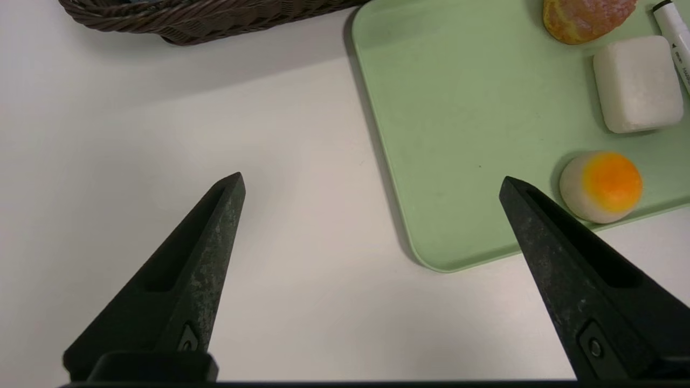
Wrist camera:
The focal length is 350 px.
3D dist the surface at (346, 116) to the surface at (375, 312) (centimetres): 18.6
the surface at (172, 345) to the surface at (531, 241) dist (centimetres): 9.8
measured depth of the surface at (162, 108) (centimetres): 33.0
